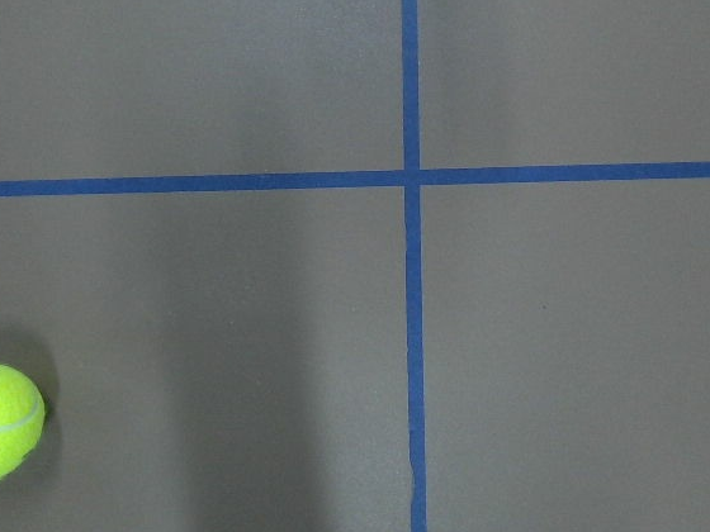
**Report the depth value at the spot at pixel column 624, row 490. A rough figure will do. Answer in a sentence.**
The depth is 378 millimeters.

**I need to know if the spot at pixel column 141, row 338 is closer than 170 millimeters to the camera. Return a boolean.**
False

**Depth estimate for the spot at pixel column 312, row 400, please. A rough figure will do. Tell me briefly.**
Estimated at 379 millimeters.

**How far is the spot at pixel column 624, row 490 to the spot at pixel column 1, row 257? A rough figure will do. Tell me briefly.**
Around 429 millimeters.

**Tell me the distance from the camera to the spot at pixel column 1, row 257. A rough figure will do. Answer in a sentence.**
I'd estimate 378 millimeters.

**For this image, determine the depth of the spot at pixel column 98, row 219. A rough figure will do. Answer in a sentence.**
Its depth is about 377 millimeters.

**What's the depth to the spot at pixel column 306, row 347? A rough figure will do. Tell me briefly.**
Around 378 millimeters.

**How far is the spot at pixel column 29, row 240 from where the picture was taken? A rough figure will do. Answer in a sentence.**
The spot at pixel column 29, row 240 sits about 378 millimeters away.

